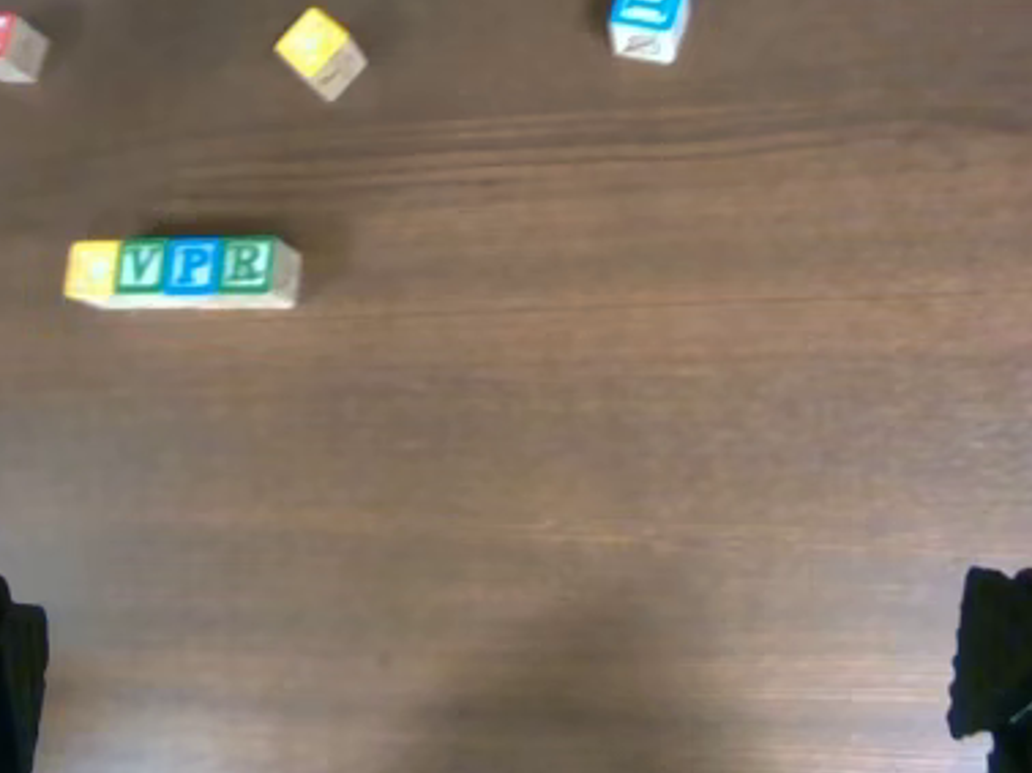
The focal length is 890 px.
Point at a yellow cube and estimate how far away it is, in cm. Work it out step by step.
Pixel: (315, 47)
Endpoints: (294, 25), (352, 83)
Size in the image = √((352 - 294)² + (83 - 25)²) = 82 px
Physical size ≈ 4.3 cm
Depth = focal length × physical size / size in the image = 890 × 4.3 / 82 = 46.7 cm
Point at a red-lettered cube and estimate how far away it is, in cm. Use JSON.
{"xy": [6, 45], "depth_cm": 53.4}
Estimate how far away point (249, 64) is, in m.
0.515
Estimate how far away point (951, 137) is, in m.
0.400
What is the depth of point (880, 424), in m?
0.377
